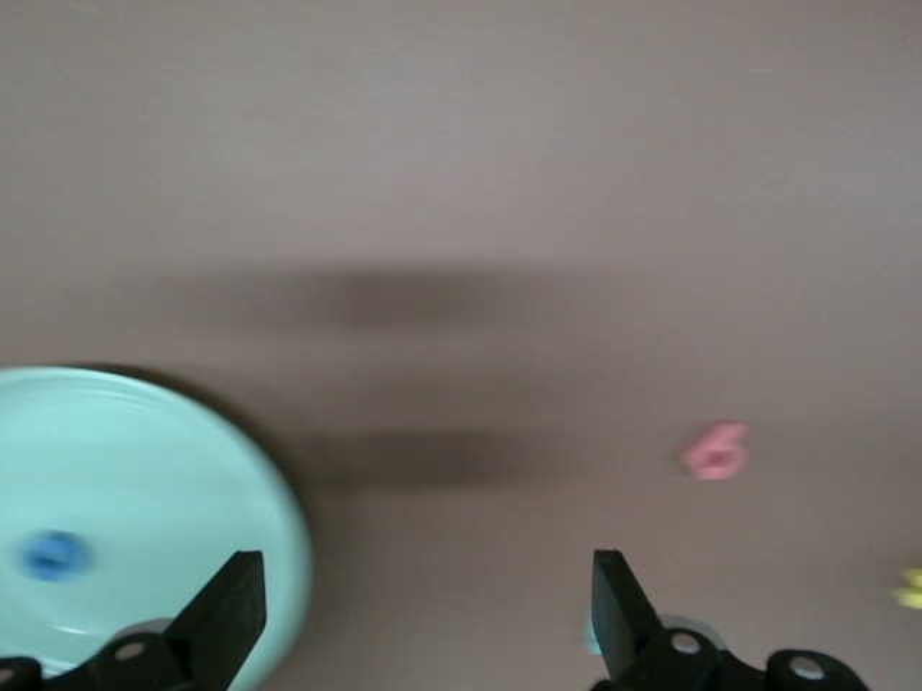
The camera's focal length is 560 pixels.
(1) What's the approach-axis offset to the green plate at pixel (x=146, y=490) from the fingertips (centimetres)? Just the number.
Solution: 11.0
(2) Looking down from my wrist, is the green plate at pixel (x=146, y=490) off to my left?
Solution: Yep
